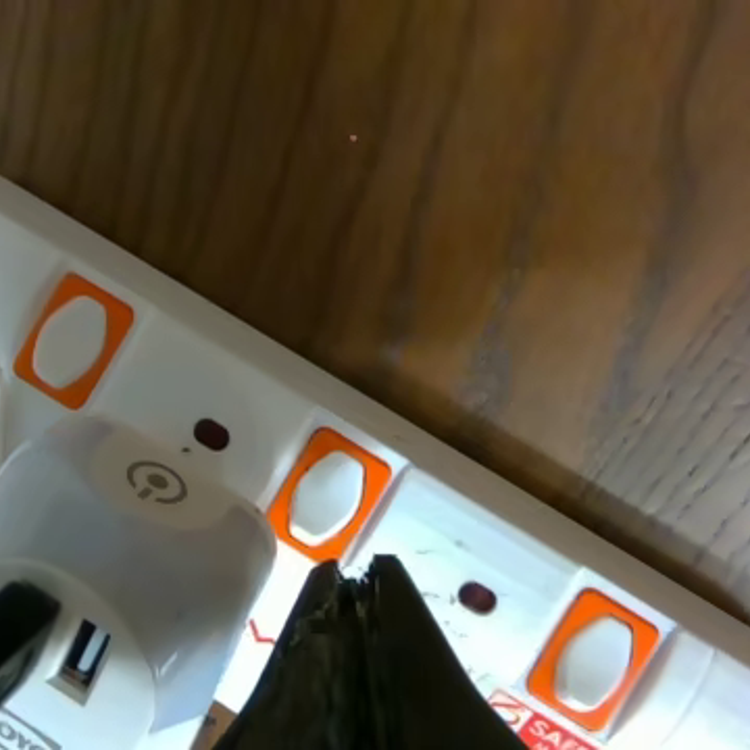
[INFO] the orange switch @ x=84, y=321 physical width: 15 millimetres
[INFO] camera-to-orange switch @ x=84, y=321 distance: 124 millimetres
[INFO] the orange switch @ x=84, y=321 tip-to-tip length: 21 millimetres
